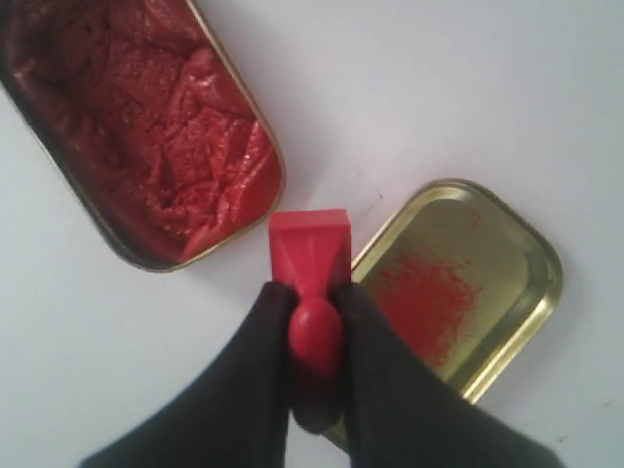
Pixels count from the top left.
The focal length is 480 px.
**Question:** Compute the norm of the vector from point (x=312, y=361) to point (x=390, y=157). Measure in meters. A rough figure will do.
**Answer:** approx 0.14m

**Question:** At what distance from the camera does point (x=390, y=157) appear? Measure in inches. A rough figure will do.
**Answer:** About 9in.

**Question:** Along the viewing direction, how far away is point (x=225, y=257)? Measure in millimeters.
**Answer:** Somewhere near 229mm.

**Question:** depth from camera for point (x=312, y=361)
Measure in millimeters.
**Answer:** I'd say 99mm.

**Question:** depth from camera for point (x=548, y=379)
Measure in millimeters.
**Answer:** Close to 235mm.

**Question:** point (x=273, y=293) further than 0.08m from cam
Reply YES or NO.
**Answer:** YES.

